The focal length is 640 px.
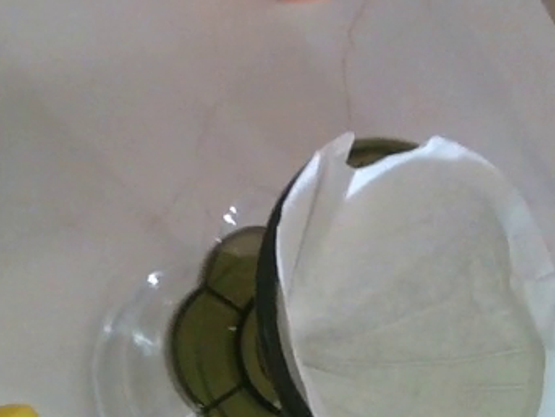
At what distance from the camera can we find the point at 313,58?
0.433 metres

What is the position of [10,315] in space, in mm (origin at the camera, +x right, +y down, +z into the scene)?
(-119, 48, 288)

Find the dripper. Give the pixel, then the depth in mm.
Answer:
(222, 379), 220 mm

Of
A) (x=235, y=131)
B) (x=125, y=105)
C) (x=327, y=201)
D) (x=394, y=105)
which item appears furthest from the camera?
(x=394, y=105)

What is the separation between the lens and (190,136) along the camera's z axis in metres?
0.364

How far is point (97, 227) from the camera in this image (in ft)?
1.052

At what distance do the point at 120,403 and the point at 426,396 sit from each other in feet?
0.508

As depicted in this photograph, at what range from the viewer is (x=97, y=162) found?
332mm

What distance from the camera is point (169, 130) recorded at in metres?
0.360

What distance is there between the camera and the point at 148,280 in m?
0.324

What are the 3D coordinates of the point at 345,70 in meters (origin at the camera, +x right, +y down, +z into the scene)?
(0.048, -0.097, 0.445)

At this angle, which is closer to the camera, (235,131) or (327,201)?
(327,201)

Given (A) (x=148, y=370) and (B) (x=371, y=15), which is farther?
(B) (x=371, y=15)

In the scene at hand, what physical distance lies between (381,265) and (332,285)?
1.8 centimetres

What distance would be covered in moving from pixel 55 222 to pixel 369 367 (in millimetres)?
172

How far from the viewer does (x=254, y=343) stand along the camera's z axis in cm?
23.0

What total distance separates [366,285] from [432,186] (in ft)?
0.150

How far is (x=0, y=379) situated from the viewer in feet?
0.912
